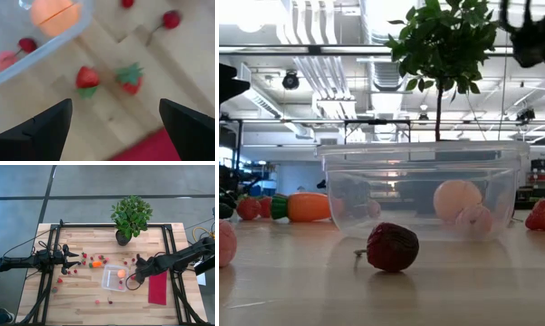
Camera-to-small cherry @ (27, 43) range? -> approximately 196 millimetres
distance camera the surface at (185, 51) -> approximately 200 millimetres
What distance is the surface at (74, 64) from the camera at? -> approximately 206 millimetres
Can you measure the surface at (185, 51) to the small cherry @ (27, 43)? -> approximately 215 millimetres
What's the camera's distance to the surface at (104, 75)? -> approximately 206 millimetres
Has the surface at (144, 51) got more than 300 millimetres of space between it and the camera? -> no
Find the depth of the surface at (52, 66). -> approximately 207 millimetres
